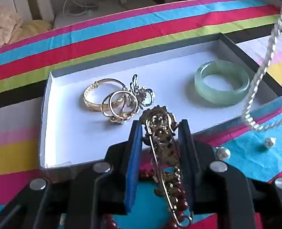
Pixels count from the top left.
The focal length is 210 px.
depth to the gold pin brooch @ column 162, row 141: 0.12 m.
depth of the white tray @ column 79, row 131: 0.26 m.
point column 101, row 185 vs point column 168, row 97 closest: Point column 101, row 185.
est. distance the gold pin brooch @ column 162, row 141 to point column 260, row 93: 0.21 m.
